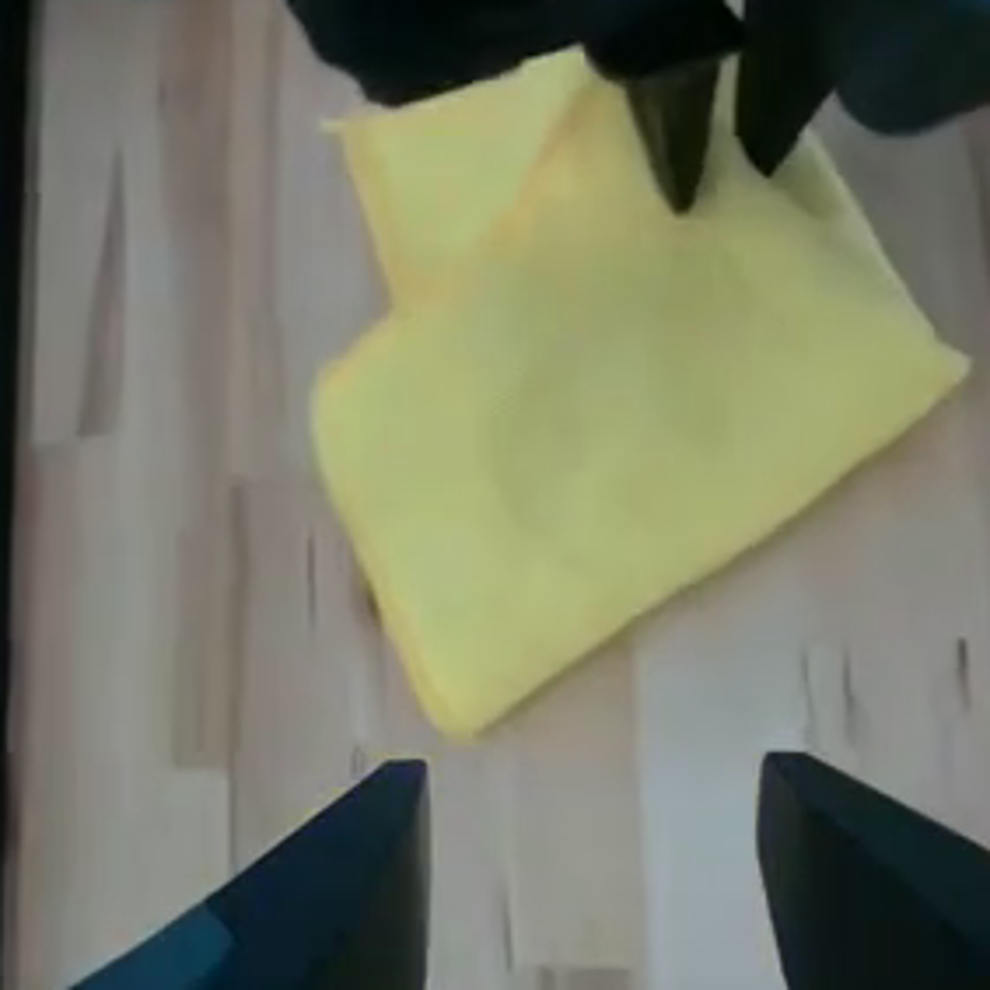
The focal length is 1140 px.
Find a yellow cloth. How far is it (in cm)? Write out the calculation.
Location: (631, 372)
Edge pixels: (327, 485), (815, 151)
Size in pixels = sqrt((815 - 327)**2 + (485 - 151)**2) = 591 px
Actual size ~ 16.0 cm
Distance from the camera = focal length * actual size / size in pixels = 1140 * 16.0 / 591 = 30.9 cm
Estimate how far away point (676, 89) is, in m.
0.237
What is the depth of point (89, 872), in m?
0.371
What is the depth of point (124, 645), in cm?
37.6
